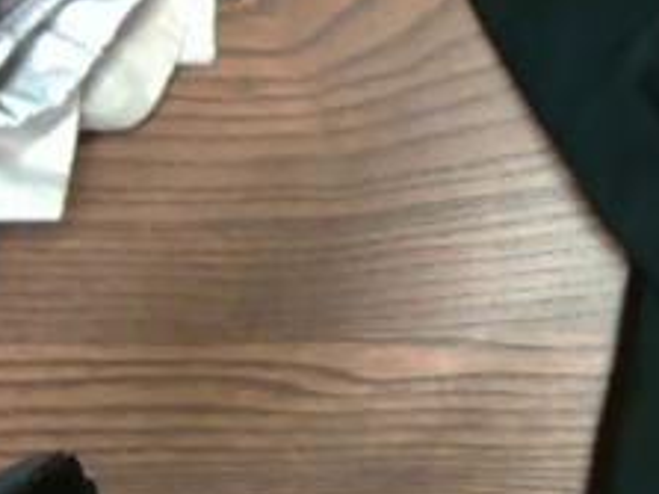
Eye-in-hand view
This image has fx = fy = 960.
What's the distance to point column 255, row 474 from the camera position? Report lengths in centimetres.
32.7 centimetres
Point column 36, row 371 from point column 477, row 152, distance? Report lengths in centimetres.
15.6 centimetres
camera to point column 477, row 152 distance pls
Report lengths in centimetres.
32.3 centimetres
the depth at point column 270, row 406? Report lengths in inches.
12.9 inches
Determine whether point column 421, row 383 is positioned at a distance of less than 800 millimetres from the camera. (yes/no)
Yes
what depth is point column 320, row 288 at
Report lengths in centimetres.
32.7 centimetres
